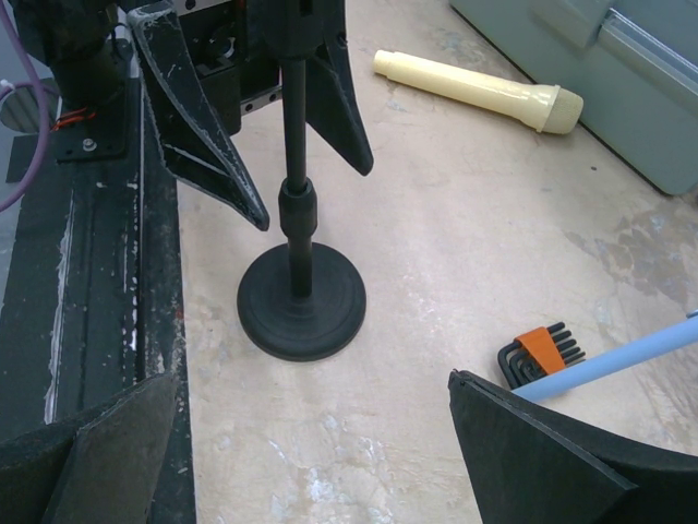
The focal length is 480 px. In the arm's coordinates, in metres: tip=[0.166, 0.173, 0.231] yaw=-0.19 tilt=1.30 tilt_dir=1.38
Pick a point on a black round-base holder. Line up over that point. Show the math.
Black round-base holder: pixel (299, 328)
Where the gripper would land: (308, 488)
Error right in the image ≈ -0.008 m
Error up in the image ≈ 0.117 m
Image right, in the arm's axes = (cos(yaw), sin(yaw)) = (cos(-0.19), sin(-0.19)) = (0.982, -0.189)
Image up, in the arm's axes = (-sin(yaw), cos(yaw)) = (0.189, 0.982)
Move = error right × image right + error up × image up = -0.008 × (0.982, -0.189) + 0.117 × (0.189, 0.982) = (0.014, 0.116) m
Goal = tip + move = (0.166, 0.173) + (0.014, 0.116) = (0.180, 0.289) m
Distance to move = √(0.014² + 0.116²) = 0.117 m
Lined up before moving (within 0.02 m)? 0.117 ≥ 0.02, so no
